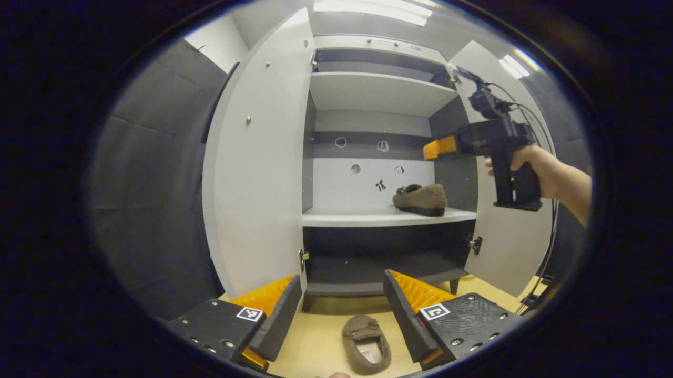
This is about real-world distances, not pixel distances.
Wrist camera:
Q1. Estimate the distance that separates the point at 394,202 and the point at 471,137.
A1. Approx. 0.412 m

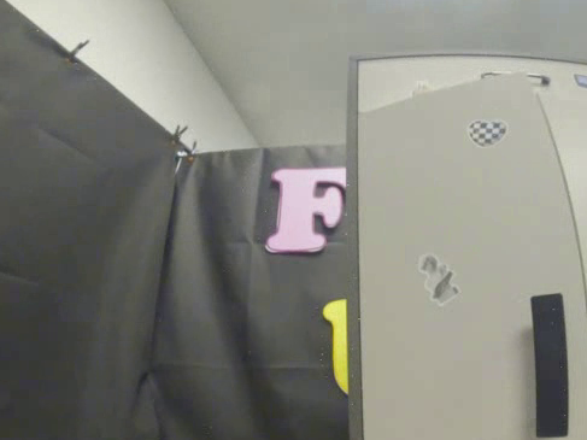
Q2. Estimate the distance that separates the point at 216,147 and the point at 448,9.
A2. Approx. 1.706 m

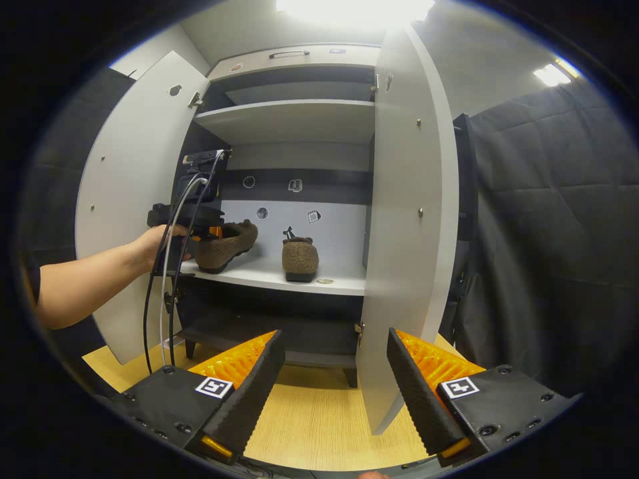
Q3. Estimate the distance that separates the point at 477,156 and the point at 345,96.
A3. Approx. 0.837 m

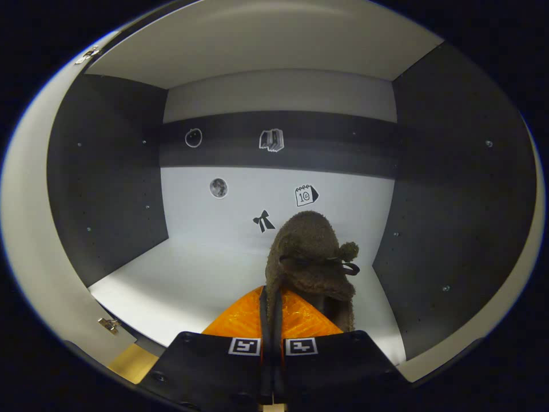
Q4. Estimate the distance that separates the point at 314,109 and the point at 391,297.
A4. Approx. 0.398 m

